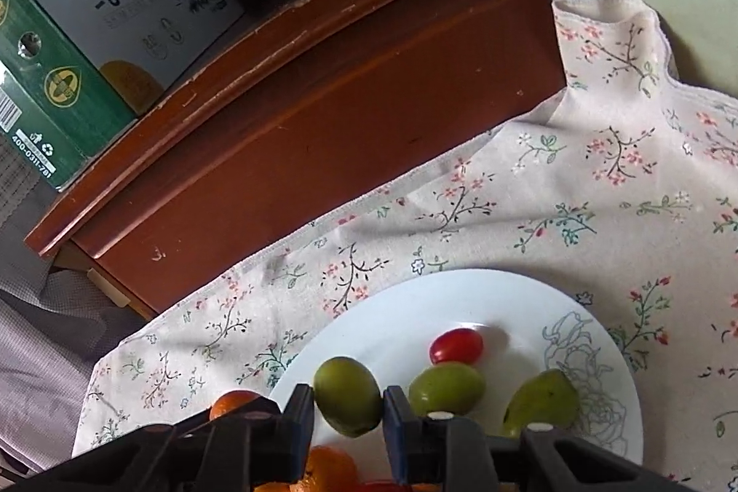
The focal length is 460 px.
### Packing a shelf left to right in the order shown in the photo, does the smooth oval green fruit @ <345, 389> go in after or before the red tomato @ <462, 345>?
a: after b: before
b

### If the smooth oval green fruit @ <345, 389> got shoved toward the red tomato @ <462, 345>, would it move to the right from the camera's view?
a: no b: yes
b

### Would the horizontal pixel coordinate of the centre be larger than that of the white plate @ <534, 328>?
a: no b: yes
a

